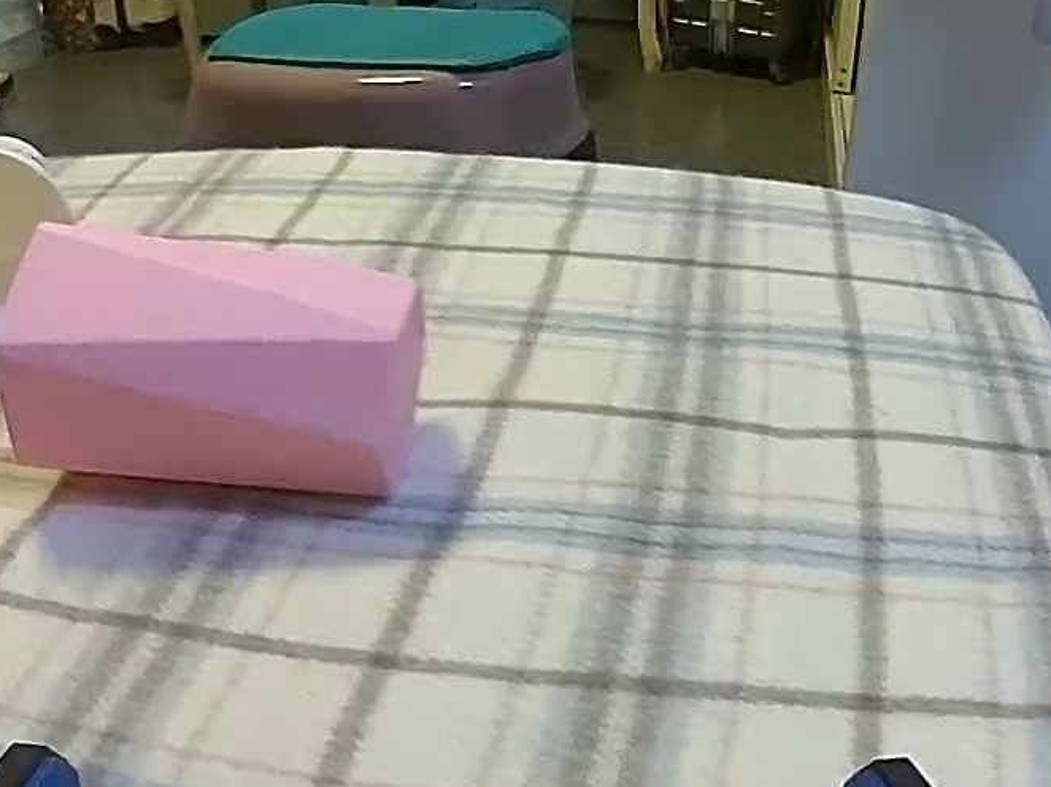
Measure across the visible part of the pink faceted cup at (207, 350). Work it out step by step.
True size ≈ 5.8 cm
Opposite edges: (193, 483), (220, 241)
Size in the image = √((220 − 193)² + (483 − 241)²) = 244 px
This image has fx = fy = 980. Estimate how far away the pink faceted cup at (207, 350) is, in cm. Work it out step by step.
Distance = focal length × true size / size in the image = 980 × 5.8 / 244 = 23.3 cm
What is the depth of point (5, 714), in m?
0.192
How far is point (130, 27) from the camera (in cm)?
257.1
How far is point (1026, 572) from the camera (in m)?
0.209
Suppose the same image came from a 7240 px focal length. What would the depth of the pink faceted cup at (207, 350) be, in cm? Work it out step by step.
Distance = focal length × true size / size in the image = 7240 × 5.8 / 244 = 172.1 cm
